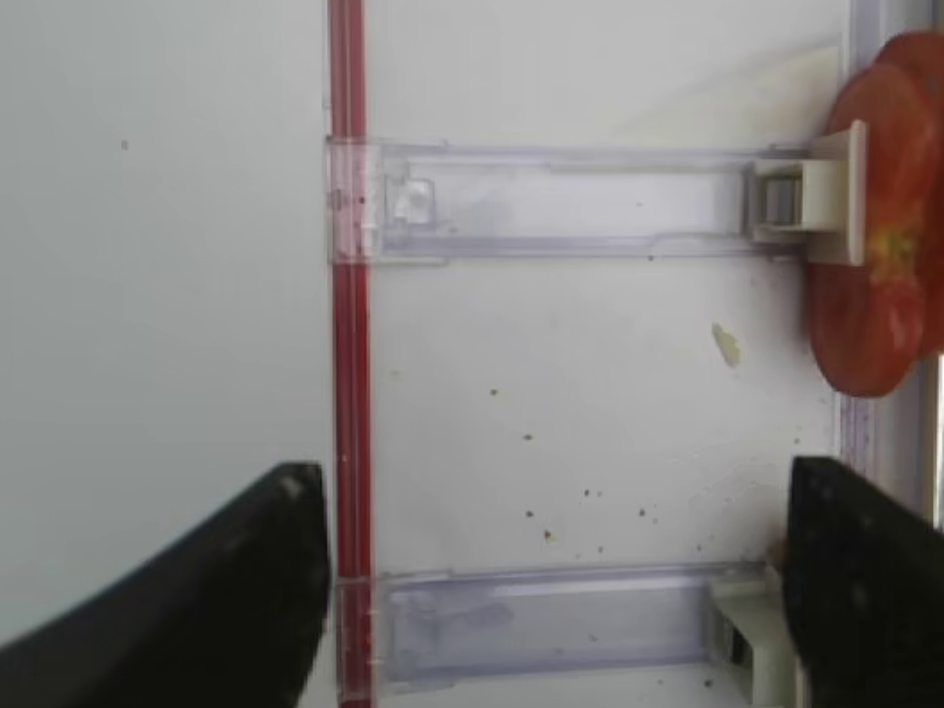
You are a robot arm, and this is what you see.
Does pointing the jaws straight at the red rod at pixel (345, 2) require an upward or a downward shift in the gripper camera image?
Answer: It's up.
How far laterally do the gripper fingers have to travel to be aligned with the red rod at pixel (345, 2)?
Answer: 63 mm to the left.
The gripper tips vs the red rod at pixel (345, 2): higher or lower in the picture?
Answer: The gripper tips are lower in the picture.
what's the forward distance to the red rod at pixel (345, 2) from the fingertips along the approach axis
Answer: 185 mm ahead.
